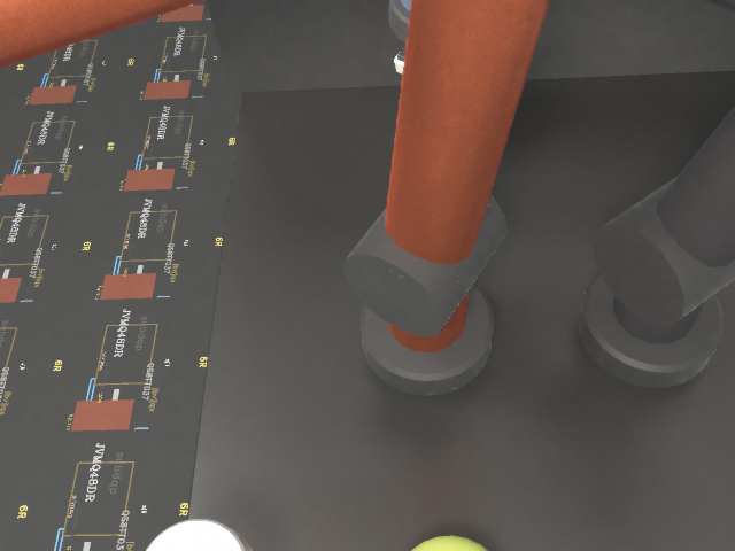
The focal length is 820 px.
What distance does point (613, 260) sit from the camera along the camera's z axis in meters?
0.59

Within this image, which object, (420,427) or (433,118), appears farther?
(420,427)

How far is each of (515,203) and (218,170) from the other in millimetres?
1271

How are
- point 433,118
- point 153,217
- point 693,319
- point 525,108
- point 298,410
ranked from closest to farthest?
point 433,118
point 693,319
point 298,410
point 525,108
point 153,217

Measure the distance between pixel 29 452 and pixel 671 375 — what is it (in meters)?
1.30

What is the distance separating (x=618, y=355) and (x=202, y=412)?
0.34 metres

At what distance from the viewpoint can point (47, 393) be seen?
5.352 feet

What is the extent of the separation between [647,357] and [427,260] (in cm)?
21.6

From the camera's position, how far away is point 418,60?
1.320 ft

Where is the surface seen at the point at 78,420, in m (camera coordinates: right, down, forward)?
(-0.562, 0.283, 1.593)

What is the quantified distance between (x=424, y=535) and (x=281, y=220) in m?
0.32

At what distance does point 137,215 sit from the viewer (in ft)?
6.14

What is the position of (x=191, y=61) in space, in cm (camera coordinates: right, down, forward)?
(-46.3, -56.2, 215.0)

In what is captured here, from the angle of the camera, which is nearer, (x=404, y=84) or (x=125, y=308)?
(x=404, y=84)

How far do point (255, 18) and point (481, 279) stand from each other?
338mm

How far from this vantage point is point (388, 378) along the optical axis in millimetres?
662

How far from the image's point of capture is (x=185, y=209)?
6.141 ft

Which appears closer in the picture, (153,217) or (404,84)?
(404,84)

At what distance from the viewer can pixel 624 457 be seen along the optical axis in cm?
63.0

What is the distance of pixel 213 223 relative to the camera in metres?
1.84

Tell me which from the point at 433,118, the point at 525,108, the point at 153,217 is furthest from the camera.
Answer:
the point at 153,217

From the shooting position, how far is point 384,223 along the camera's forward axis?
565 millimetres

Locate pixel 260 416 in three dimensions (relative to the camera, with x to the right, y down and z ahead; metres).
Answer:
(-0.088, 0.115, 0.669)
